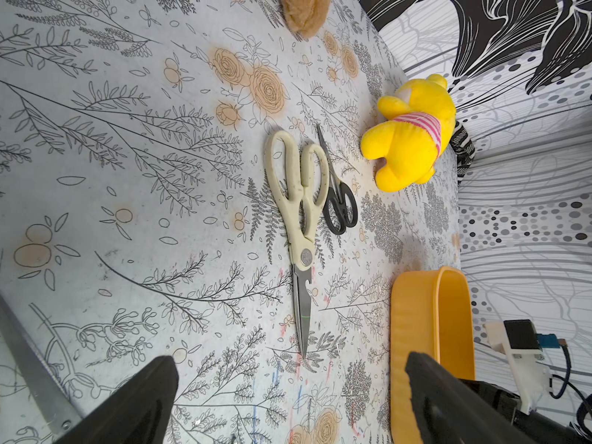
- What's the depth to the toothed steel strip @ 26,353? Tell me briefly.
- The toothed steel strip @ 26,353 appears at a camera distance of 11.0 centimeters.
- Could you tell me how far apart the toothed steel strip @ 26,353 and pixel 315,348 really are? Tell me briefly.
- The distance of the toothed steel strip @ 26,353 from pixel 315,348 is about 20.9 centimeters.
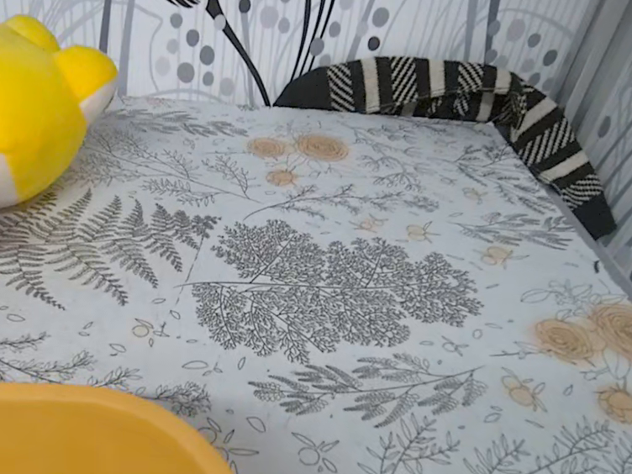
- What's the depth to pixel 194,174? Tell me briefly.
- Pixel 194,174 appears at a camera distance of 36.2 centimeters.
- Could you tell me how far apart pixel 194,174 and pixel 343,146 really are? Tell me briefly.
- The distance of pixel 194,174 from pixel 343,146 is about 11.7 centimeters.
